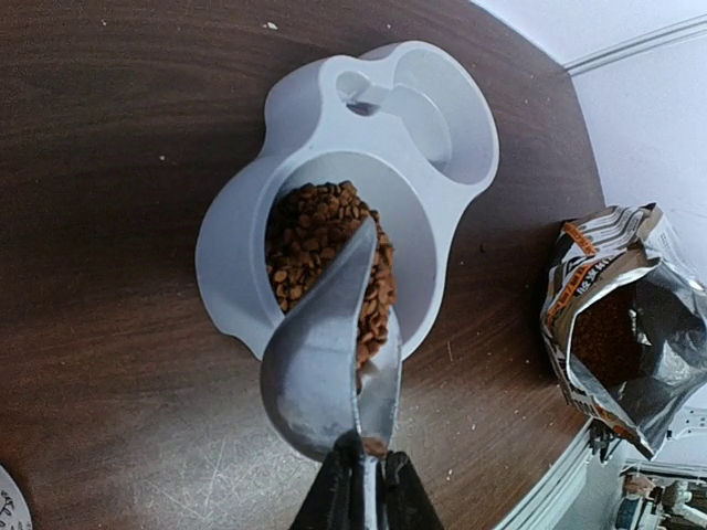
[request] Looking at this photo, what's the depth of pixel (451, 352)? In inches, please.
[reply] 12.7
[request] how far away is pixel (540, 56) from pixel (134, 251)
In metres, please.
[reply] 0.743
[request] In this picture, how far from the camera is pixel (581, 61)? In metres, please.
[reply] 0.674
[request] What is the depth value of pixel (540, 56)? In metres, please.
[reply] 0.580
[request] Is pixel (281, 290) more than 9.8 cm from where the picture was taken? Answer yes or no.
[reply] yes
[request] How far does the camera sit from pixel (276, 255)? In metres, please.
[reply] 0.215
